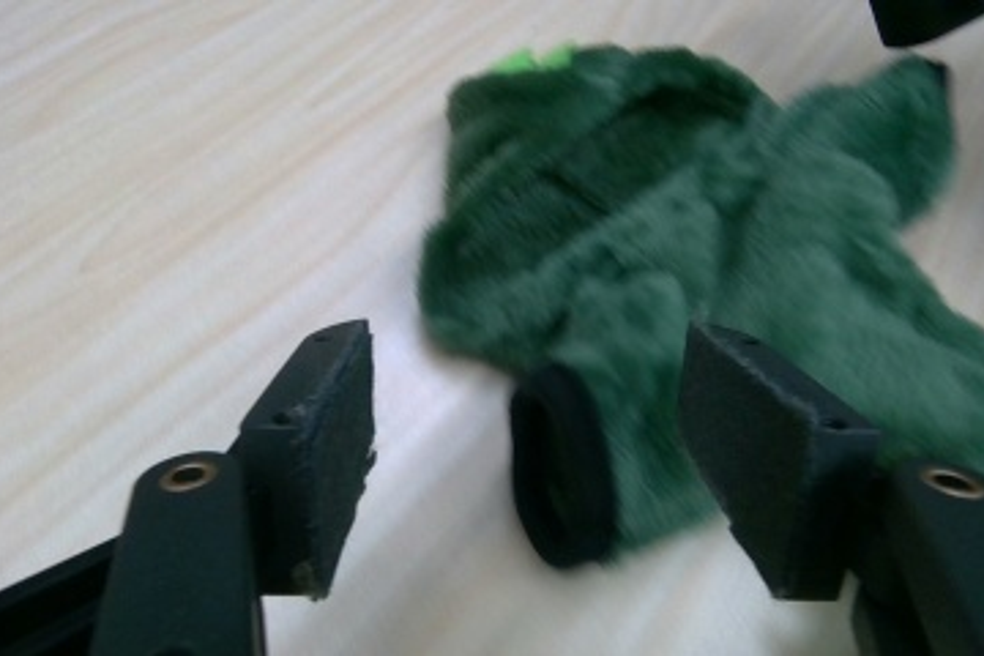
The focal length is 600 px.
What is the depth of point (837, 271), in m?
0.148
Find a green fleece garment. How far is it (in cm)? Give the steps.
Location: (717, 258)
Endpoints: (426, 316), (933, 284)
Apparent size = sqrt((933 - 426)^2 + (316 - 284)^2) = 508 px
Physical size: about 13.6 cm
Distance = focal length * physical size / apparent size = 600 * 13.6 / 508 = 16.1 cm
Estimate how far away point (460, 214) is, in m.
0.173
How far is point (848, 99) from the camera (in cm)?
16.4
